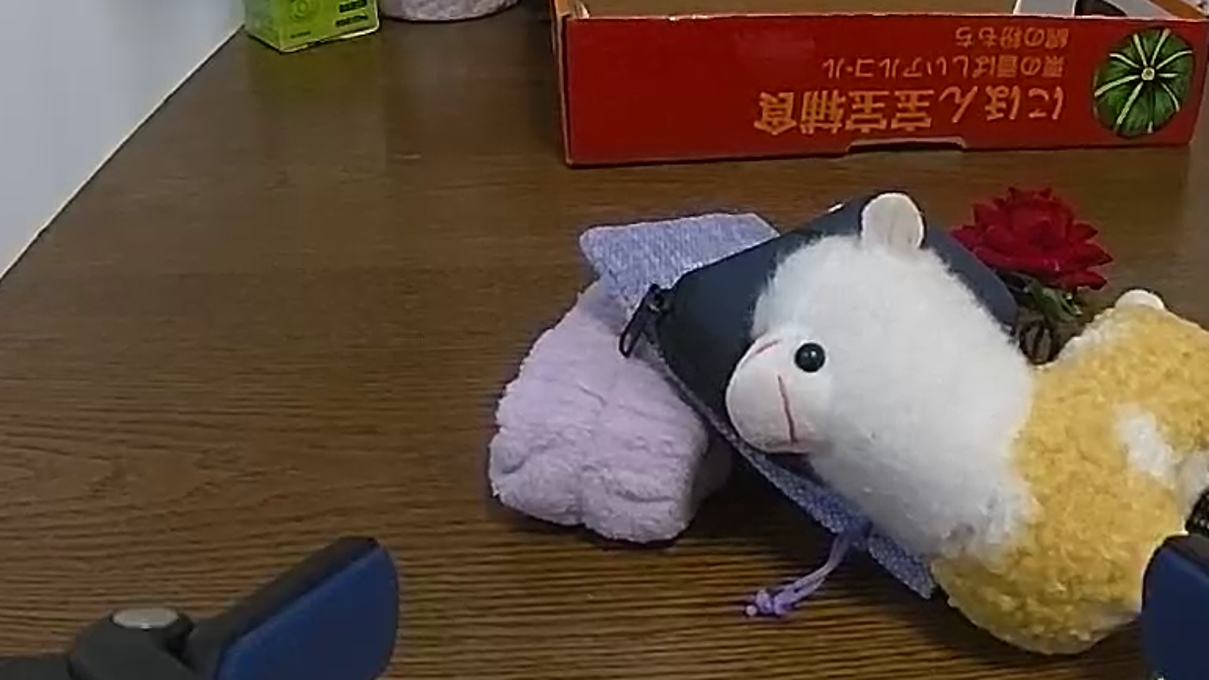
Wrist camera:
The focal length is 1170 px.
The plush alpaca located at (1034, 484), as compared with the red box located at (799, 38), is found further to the right in the image.
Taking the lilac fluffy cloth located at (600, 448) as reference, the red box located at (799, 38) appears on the right side in the photo.
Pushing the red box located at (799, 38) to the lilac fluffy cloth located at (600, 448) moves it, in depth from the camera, closer
